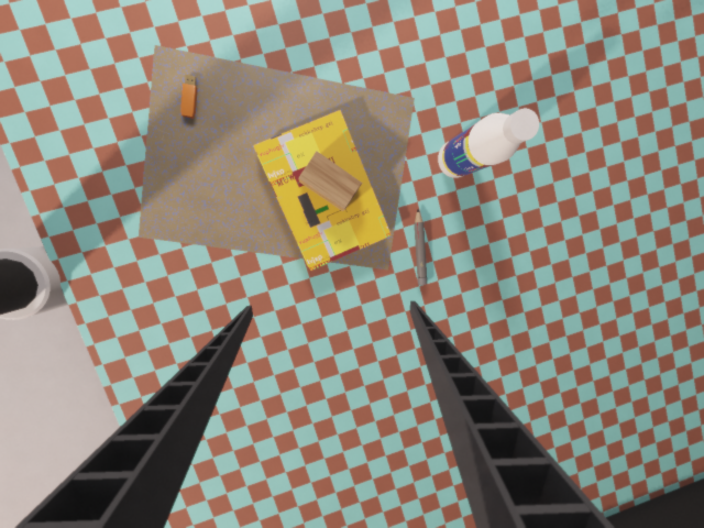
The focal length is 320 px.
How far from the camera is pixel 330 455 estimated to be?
498 millimetres

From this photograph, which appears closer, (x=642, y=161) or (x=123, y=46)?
(x=123, y=46)

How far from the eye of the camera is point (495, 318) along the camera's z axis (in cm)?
50.6

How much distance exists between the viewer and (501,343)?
1.678 feet

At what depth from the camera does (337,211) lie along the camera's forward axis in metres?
0.432

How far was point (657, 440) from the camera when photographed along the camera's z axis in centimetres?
56.5

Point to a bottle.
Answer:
[487,142]

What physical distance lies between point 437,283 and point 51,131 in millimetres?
549

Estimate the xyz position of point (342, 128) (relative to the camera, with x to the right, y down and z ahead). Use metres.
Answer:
(-0.012, -0.176, 0.421)

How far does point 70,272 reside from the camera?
1.405 feet

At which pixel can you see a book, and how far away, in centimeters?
(309, 209), 42.7 centimeters

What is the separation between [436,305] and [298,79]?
373 mm

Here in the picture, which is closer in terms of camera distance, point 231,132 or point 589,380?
point 231,132

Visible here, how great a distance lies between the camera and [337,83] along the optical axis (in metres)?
0.442

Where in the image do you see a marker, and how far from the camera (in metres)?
[420,250], 0.466 metres

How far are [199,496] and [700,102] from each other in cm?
97.4

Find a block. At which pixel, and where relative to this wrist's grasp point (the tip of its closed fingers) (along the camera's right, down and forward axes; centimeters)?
(329, 180), offset (-1.6, -12.4, 21.8)

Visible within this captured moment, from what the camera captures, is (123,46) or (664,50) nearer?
(123,46)

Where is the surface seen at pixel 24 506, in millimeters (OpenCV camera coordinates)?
(-1118, 828, 1109)

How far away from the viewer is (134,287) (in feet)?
1.442

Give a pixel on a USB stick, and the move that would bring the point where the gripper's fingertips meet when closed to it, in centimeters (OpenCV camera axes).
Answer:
(189, 97), offset (-19.6, -23.6, 24.1)

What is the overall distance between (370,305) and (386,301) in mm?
25
